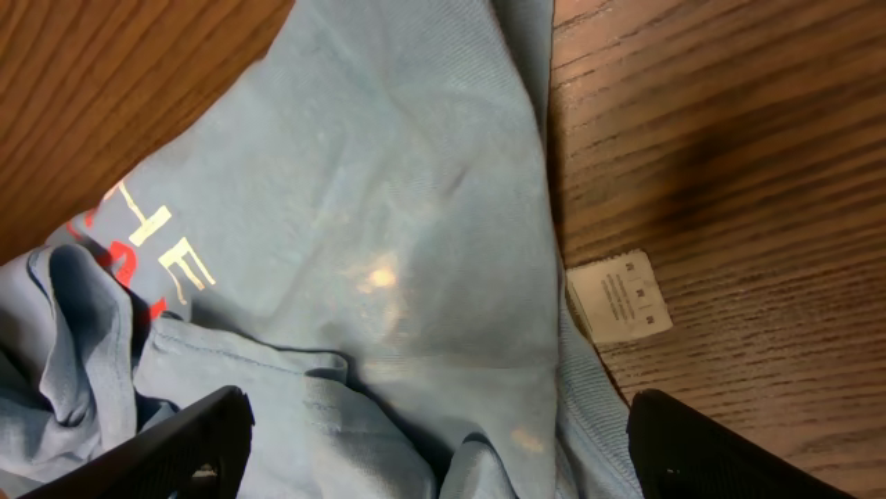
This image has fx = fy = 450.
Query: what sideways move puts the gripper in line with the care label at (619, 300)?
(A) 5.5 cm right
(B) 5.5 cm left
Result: (A)
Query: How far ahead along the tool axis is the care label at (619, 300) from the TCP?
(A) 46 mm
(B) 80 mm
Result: (A)
